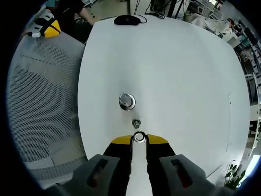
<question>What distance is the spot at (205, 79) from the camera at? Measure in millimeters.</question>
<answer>225</answer>
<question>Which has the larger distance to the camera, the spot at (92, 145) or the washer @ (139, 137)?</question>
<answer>spot at (92, 145)</answer>
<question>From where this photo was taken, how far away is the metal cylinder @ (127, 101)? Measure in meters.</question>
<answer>0.142</answer>
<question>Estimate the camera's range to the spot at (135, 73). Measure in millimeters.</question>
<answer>223</answer>
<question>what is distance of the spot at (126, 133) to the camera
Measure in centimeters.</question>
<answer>19.7</answer>
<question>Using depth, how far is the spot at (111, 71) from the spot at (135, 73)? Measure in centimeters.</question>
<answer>6.7</answer>
